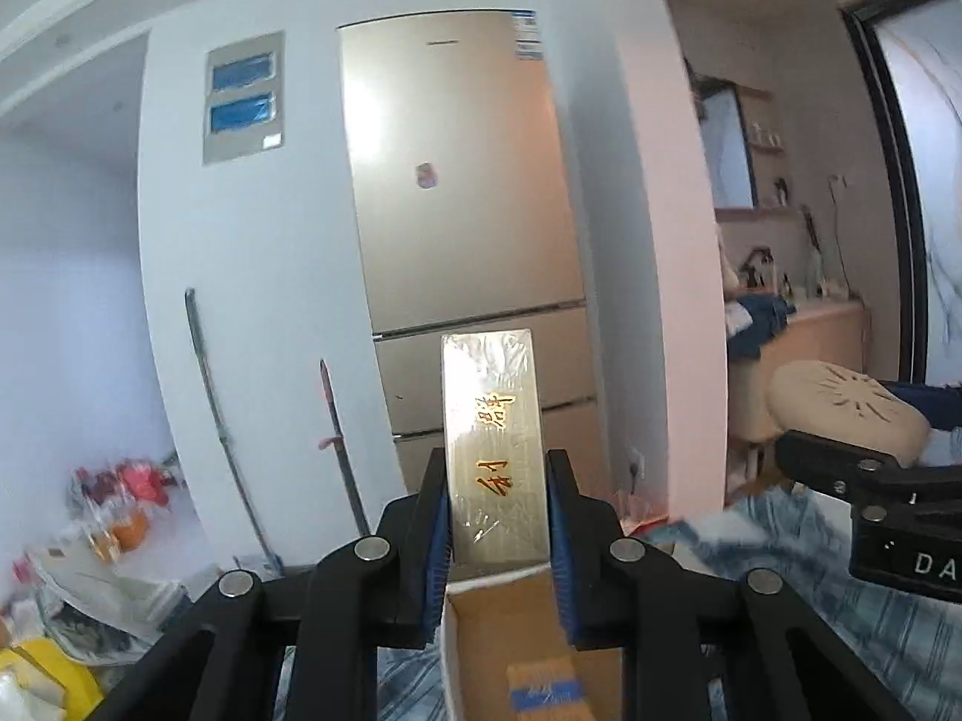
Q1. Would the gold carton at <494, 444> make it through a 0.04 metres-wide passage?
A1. yes

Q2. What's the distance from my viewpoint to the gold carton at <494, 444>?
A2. 10.2 centimetres, roughly.

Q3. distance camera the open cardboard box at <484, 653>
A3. 33.7 centimetres from the camera.

